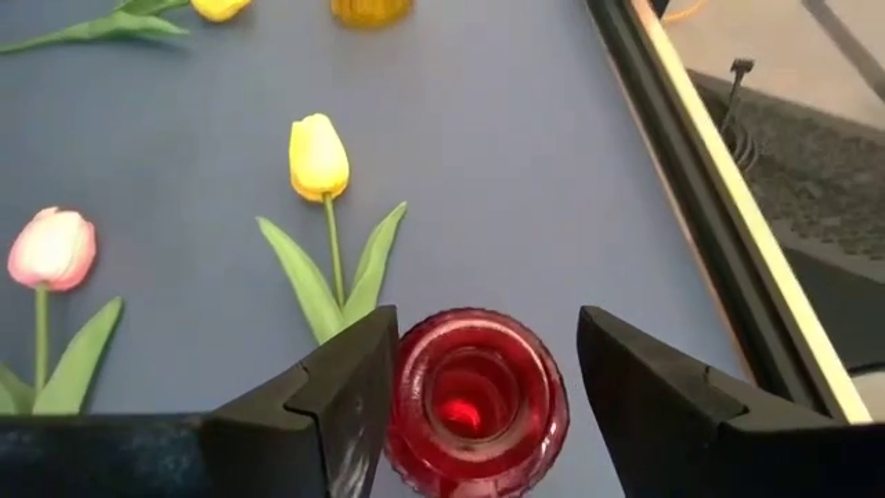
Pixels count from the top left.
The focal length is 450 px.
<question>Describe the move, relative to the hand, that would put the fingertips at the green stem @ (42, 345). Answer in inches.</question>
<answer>9.0 inches left / 2.9 inches down / 4.2 inches forward</answer>
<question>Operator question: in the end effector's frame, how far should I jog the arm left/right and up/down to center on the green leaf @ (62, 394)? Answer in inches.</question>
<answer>7.9 inches left / 3.4 inches down</answer>
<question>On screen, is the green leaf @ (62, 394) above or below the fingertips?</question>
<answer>below</answer>
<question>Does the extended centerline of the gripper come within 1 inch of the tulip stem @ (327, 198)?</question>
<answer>no</answer>
